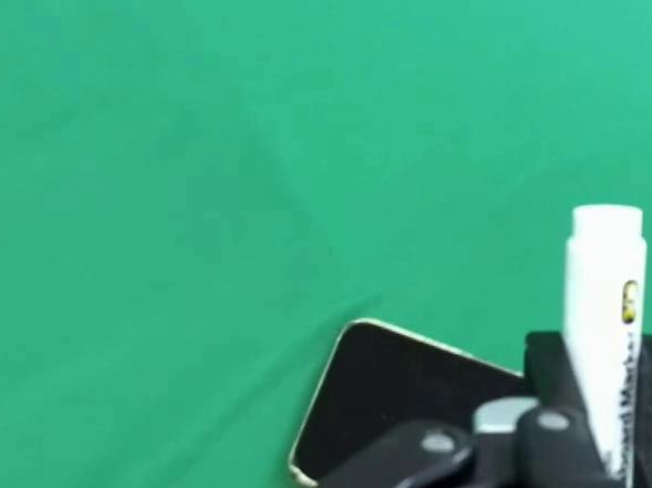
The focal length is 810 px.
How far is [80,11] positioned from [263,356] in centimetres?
20.3

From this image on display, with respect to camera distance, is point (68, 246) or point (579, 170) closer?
point (68, 246)

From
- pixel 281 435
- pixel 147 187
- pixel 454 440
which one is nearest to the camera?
pixel 454 440

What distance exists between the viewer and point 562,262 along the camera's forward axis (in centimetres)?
36.6

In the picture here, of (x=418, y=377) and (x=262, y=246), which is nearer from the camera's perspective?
(x=418, y=377)

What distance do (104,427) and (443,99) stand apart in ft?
0.725

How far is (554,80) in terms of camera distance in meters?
0.424

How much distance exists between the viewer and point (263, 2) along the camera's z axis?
0.437 m

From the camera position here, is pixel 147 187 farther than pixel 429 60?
No

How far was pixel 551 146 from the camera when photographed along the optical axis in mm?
401

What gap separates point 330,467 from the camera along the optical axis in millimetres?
309

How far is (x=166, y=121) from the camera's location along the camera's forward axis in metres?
0.395

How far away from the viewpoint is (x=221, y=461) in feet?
1.029

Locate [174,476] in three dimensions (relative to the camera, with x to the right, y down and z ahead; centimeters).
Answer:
(-5.5, 8.7, 31.0)

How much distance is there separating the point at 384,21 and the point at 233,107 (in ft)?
0.319

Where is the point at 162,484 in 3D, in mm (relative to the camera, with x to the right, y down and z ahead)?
(-59, 89, 309)

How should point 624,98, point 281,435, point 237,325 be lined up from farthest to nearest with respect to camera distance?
point 624,98
point 237,325
point 281,435

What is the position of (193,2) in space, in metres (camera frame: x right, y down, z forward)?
(-0.064, -0.121, 0.434)

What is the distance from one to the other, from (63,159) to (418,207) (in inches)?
6.15

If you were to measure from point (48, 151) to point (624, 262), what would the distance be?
295 millimetres

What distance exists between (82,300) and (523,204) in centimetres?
19.8

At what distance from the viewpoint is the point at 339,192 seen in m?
0.380

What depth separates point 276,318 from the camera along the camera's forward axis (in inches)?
13.59
